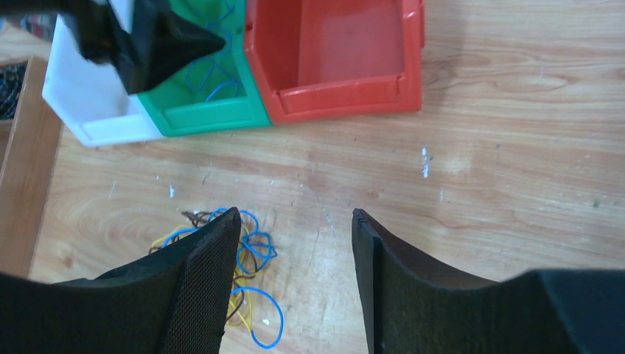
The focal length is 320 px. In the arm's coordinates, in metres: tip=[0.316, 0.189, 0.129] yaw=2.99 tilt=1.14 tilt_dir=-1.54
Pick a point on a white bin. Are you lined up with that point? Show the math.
White bin: at (95, 110)
Spot straight below the gripper: (356, 231)
Error right in the image ~ -0.292 m
Error up in the image ~ 0.139 m
Image right, in the arm's axes = (cos(yaw), sin(yaw)) = (cos(2.99), sin(2.99)) = (-0.989, 0.151)
Image up, in the arm's axes = (-sin(yaw), cos(yaw)) = (-0.151, -0.989)
Move = error right * image right + error up * image up = -0.292 * (-0.989, 0.151) + 0.139 * (-0.151, -0.989) = (0.268, -0.182) m
New position = tip + move = (0.316, 0.189) + (0.268, -0.182) = (0.584, 0.007) m
Length of the move = sqrt(0.268**2 + (-0.182)**2) = 0.324 m
Lined up (within 0.02 m)? 0.324 >= 0.02, so no
